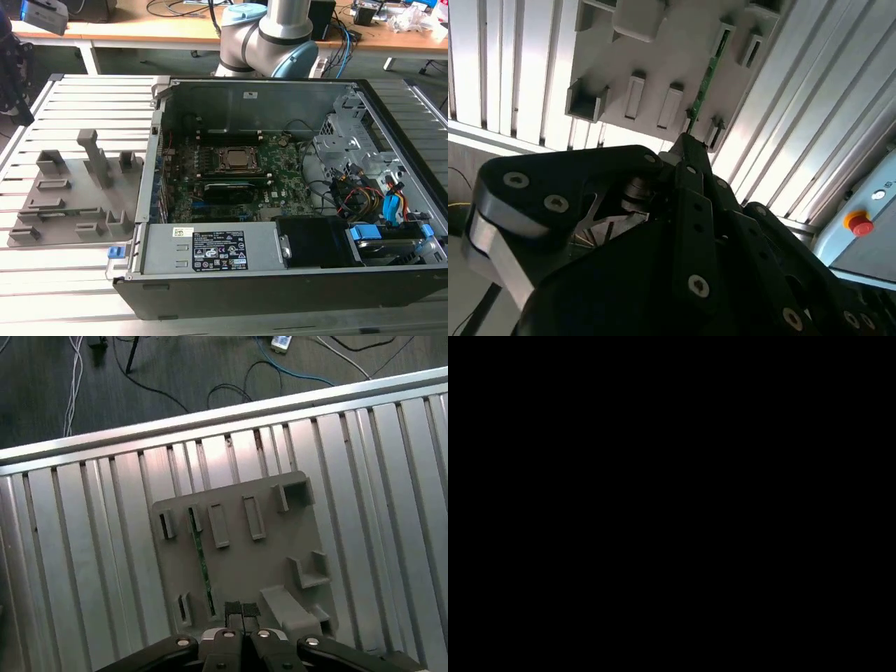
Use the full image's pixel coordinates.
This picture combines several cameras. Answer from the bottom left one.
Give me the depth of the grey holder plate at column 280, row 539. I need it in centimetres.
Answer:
36.1
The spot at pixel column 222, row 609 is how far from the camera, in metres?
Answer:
0.347
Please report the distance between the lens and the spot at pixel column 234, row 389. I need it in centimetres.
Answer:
121.9
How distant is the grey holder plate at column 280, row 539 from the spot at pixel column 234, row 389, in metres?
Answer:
1.029
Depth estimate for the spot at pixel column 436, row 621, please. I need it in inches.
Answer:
14.3
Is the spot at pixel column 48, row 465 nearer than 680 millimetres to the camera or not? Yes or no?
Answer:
Yes
